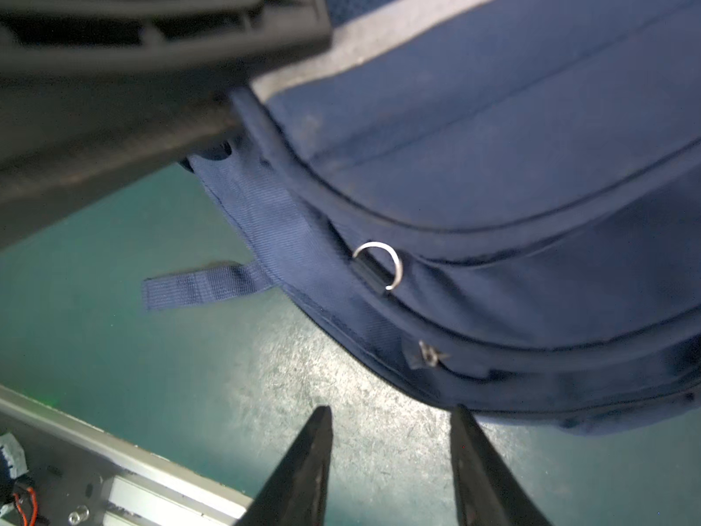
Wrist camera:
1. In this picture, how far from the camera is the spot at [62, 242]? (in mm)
about 299 mm
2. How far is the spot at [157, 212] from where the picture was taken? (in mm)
about 275 mm
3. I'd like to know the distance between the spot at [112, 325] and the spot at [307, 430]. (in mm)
about 279 mm
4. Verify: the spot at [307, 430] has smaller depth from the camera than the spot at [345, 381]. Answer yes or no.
yes
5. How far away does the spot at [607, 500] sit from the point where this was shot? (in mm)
about 189 mm
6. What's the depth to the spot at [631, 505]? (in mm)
about 185 mm
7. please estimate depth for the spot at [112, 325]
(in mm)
about 287 mm
